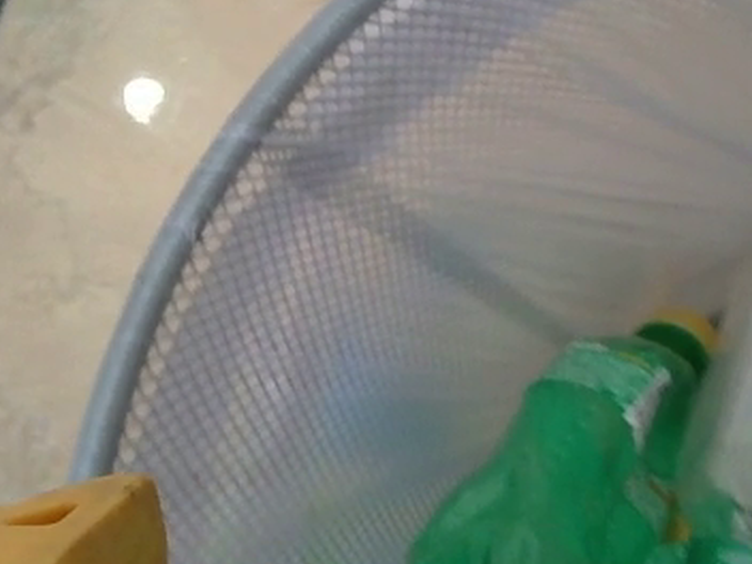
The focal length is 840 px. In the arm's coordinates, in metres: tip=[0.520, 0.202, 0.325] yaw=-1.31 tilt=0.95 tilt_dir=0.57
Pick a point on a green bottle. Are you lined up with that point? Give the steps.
Green bottle: pixel (560, 526)
Spot straight below the gripper: (709, 557)
Offset right in the image ≈ -0.028 m
Offset up in the image ≈ 0.007 m
Image right, in the arm's axes = (cos(yaw), sin(yaw)) = (cos(-1.31), sin(-1.31)) = (0.258, -0.966)
Image up, in the arm's axes = (-sin(yaw), cos(yaw)) = (0.966, 0.258)
Move = offset right × image right + offset up × image up = -0.028 × (0.258, -0.966) + 0.007 × (0.966, 0.258) = (0.000, 0.029) m
Target = tip + move = (0.520, 0.202) + (0.000, 0.029) = (0.520, 0.231) m
Length of the move = √(0.000² + 0.029²) = 0.029 m
Lined up (within 0.02 m)? 0.029 ≥ 0.02, so no
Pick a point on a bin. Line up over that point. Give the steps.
Bin: pixel (274, 131)
Spot straight below the gripper: (709, 557)
Offset right in the image ≈ -0.053 m
Offset up in the image ≈ 0.075 m
Image right, in the arm's axes = (cos(yaw), sin(yaw)) = (cos(-1.31), sin(-1.31)) = (0.258, -0.966)
Image up, in the arm's axes = (-sin(yaw), cos(yaw)) = (0.966, 0.258)
Move = offset right × image right + offset up × image up = -0.053 × (0.258, -0.966) + 0.075 × (0.966, 0.258) = (0.059, 0.071) m
Target = tip + move = (0.520, 0.202) + (0.059, 0.071) = (0.579, 0.273) m
Length of the move = √(0.059² + 0.071²) = 0.092 m
Lined up already (within 0.02 m)? 0.092 ≥ 0.02, so no
